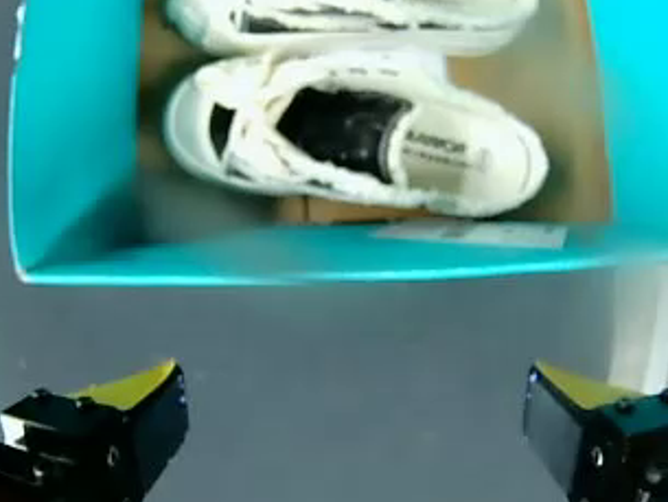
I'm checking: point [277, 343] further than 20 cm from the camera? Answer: Yes.
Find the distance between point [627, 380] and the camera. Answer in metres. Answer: ~0.353 m.
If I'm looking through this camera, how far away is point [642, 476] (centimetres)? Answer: ~5.9 cm.
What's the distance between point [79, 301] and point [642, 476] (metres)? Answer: ~0.413 m.
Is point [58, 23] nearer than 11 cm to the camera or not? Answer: No.
